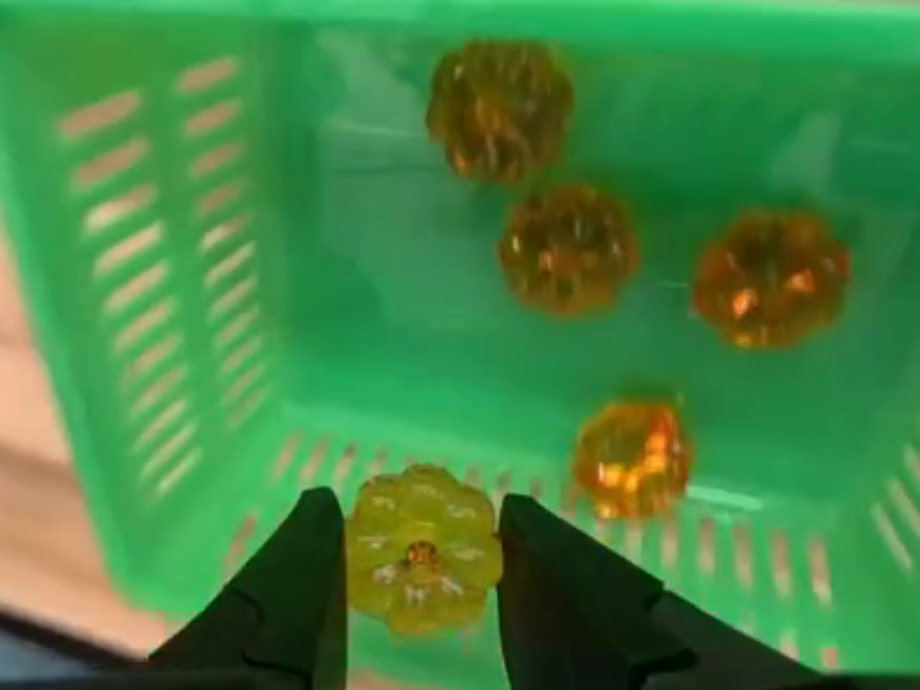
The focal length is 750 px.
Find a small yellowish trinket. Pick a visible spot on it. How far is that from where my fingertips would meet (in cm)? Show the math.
Where the fingertips would meet: pixel (440, 524), depth ≈ 10.9 cm
Small yellowish trinket: pixel (423, 523), depth ≈ 9.6 cm
Ahead = object depth - fingertip depth = 9.6 - 10.9 = -1.3 cm
Right of the fingertips ≈ -0.3 cm
Down from the fingertips ≈ -0.2 cm
Total distance = √(ahead² + right² + down²) = √((-1.3)² + (-0.3)² + (-0.2)²) = 1.3 cm
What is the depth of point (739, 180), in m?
0.121
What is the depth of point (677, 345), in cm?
14.0
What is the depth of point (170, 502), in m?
0.149
